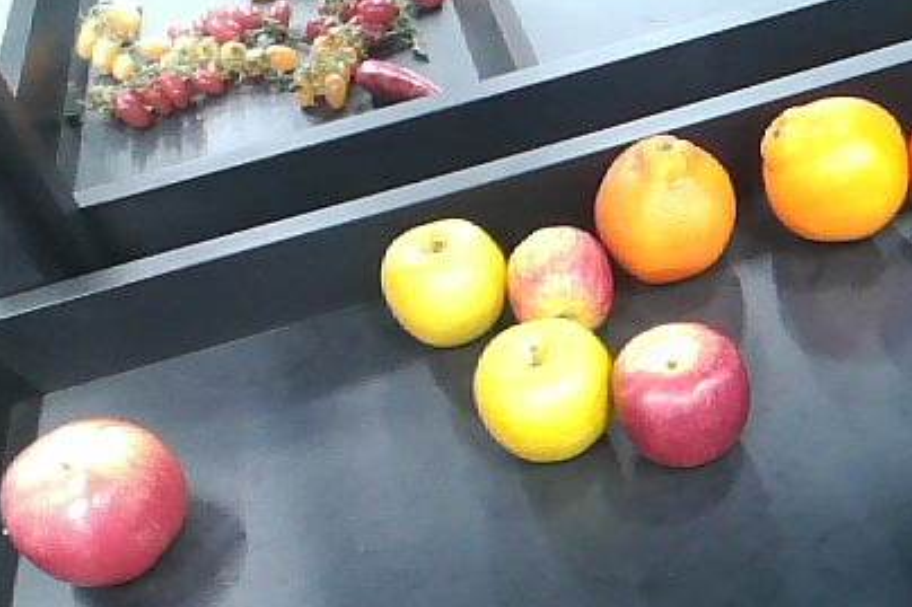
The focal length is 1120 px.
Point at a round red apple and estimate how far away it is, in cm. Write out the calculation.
Position in the image: (93, 497)
Edge pixels: (43, 569), (144, 428)
Size in pixels = sqrt((144 - 43)**2 + (569 - 428)**2) = 173 px
Physical size ~ 9.1 cm
Depth = focal length * physical size / size in pixels = 1120 * 9.1 / 173 = 58.9 cm
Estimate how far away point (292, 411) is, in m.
0.730
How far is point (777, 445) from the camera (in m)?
0.646
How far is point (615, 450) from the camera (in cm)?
66.3
